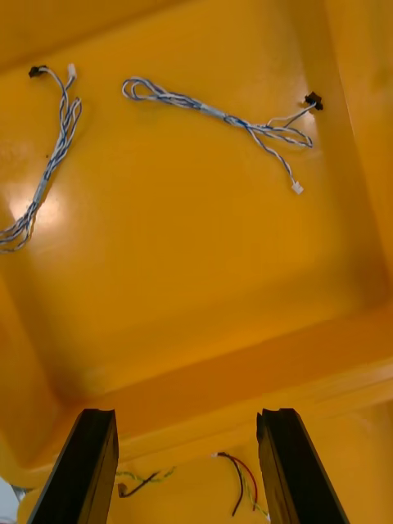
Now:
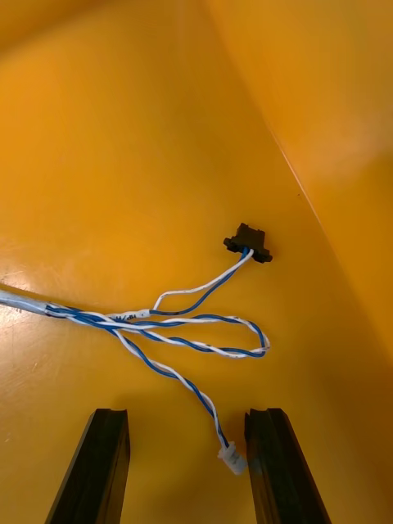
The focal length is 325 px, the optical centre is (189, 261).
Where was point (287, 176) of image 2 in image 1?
[337, 72]
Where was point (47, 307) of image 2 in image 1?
[224, 115]
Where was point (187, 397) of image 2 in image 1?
[276, 165]
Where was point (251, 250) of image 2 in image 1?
[315, 103]
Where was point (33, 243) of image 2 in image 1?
[221, 87]
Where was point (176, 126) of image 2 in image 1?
[292, 40]
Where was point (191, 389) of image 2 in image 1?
[280, 160]
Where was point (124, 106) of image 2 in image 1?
[271, 27]
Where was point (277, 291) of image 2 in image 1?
[322, 124]
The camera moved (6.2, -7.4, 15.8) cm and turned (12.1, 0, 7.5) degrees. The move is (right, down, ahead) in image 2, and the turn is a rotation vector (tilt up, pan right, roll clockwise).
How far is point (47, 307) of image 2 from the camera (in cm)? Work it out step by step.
Same point in image 1: (224, 115)
Lens distortion: small
Corrected for the turn = (224, 115) rotated by (-12.1, 0, -7.5) degrees = (208, 188)
Parallax in x = 208 - 47 = 161 px
Pixels from centre = 208 - 189 = 19 px
Depth = (focal length · move right - pixels from centre · move ahead) / parallax = (325 · 6.2 - 19 · 15.8) / 161 = (2015 - 300.2) / 161 = 1714.8 / 161 = 10.7 cm
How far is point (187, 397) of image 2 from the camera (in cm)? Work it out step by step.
Same point in image 1: (276, 165)
Lens distortion: small
Corrected for the turn = (276, 165) rotated by (-12.1, 0, -7.5) degrees = (264, 226)
Parallax in y = 226 - 397 = -171 px
Pixels from centre = 226 - 261 = -35 px
Depth = (focal length · move down - pixels from centre · move ahead) / parallax = (325 · (-7.4) - (-35) · 15.8) / (-171) = (-2405 - (-553)) / (-171) = -1852 / (-171) = 10.8 cm
